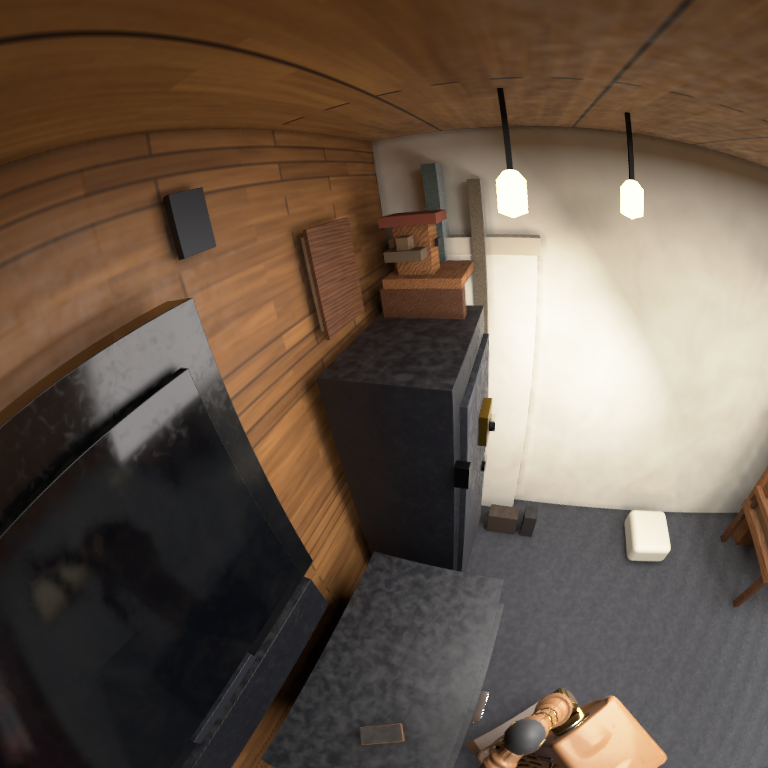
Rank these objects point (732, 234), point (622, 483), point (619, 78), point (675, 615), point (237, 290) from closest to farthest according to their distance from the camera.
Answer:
1. point (619, 78)
2. point (237, 290)
3. point (732, 234)
4. point (675, 615)
5. point (622, 483)

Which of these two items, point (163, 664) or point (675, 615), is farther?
point (675, 615)

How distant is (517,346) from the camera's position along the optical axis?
76.48 inches

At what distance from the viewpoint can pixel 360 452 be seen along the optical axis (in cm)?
143.1

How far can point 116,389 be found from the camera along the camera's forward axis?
513 millimetres

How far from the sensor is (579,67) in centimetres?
49.7

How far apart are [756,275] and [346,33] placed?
7.882 ft

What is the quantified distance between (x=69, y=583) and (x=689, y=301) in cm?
272.1

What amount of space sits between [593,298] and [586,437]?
1043 mm

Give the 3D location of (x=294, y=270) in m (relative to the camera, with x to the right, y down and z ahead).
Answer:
(-0.345, -0.438, 1.254)

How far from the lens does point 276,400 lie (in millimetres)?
1238

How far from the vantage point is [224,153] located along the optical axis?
0.83 m

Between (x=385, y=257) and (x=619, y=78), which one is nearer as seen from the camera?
(x=619, y=78)

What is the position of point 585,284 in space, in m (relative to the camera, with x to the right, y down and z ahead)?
(1.150, -0.568, 1.687)

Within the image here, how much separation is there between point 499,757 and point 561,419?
214.6cm

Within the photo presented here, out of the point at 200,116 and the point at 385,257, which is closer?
the point at 200,116

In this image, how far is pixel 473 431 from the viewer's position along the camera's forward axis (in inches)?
55.97

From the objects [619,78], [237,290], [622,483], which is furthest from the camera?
[622,483]

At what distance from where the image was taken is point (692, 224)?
47.70 inches

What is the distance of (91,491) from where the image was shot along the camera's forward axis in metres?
0.43

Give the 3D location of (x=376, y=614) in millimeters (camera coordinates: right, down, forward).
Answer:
(-33, 1018, 1293)

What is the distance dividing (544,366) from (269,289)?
67.69 inches

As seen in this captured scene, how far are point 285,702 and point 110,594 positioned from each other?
1581 millimetres
